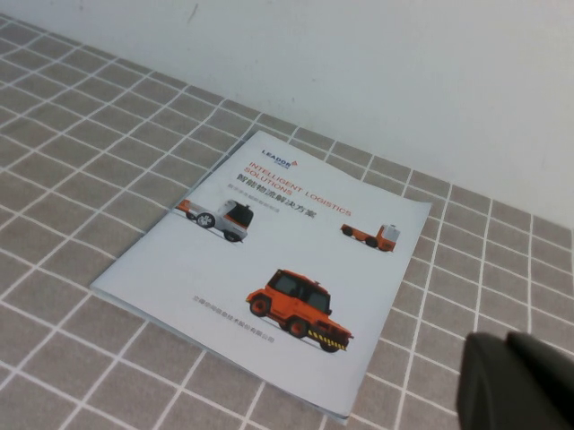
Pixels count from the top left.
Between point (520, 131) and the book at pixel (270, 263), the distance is 32 cm.
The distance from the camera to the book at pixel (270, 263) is 48 cm.
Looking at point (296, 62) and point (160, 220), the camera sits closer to point (160, 220).
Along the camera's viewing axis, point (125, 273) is 44 cm out.
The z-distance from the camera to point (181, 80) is 70 cm.
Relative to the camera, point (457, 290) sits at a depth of 52 cm.
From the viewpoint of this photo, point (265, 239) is 51 cm away.
